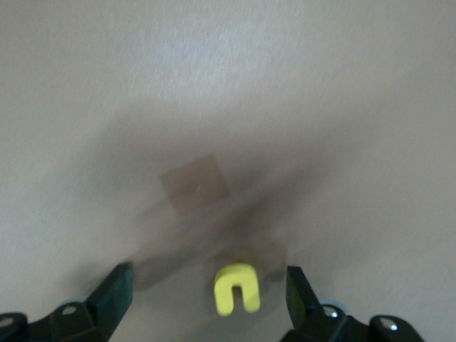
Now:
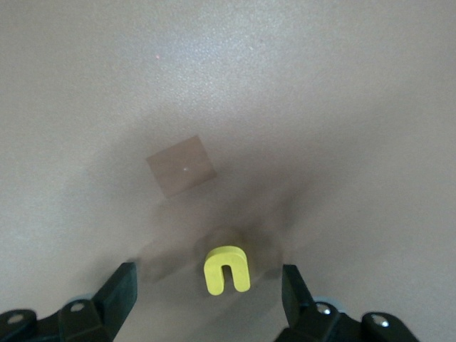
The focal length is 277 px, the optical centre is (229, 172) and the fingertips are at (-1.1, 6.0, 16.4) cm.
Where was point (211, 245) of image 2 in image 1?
[222, 262]
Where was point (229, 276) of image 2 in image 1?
[238, 296]
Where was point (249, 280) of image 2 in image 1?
[259, 300]
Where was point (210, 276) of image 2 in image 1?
[220, 296]
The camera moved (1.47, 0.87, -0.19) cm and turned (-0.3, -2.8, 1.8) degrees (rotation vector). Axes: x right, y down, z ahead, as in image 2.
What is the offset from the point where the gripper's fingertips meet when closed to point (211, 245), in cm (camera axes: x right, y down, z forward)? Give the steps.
In image 1: (222, 262)
Lens distortion: small
Without the rotation = (222, 262) rotated by (0.3, 2.8, -1.8) degrees = (238, 260)
Parallax in x = 238 - 211 = 27 px
Pixels from centre = 238 - 229 = 9 px
Depth = (focal length * move right - pixels from centre * move ahead) / parallax = (277 * 1.47 - 9 * (-0.19)) / 27 = (407.19 - (-1.71)) / 27 = 408.9 / 27 = 15.1 cm
Right of the camera = (x - centre x) * depth / focal length = (211 - 229) * 15.1 / 277 = -1.0 cm
Down from the camera = (y - centre y) * depth / focal length = (245 - 172) * 15.1 / 277 = 4.0 cm
From the fingertips = (right, down, depth) - fingertips = (-1.0, 4.0, 15.1) - (-1.1, 6.0, 16.4) = (0.1, -2.0, -1.3) cm
Is that point where the fingertips would close? no
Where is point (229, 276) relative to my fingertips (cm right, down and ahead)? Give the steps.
In image 1: (238, 296)
Lens distortion: small
Without the rotation = (238, 296) rotated by (0.3, 2.8, -1.8) degrees = (255, 294)
Parallax in x = 255 - 229 = 26 px
Pixels from centre = 255 - 229 = 26 px
Depth = (focal length * move right - pixels from centre * move ahead) / parallax = (277 * 1.47 - 26 * (-0.19)) / 26 = (407.19 - (-4.94)) / 26 = 412.13 / 26 = 15.9 cm
Right of the camera = (x - centre x) * depth / focal length = (229 - 229) * 15.9 / 277 = 0.0 cm
Down from the camera = (y - centre y) * depth / focal length = (276 - 172) * 15.9 / 277 = 6.0 cm
From the fingertips = (right, down, depth) - fingertips = (0.0, 6.0, 15.9) - (-1.1, 6.0, 16.4) = (1.1, 0.0, -0.5) cm
Is that point where the fingertips would close? yes
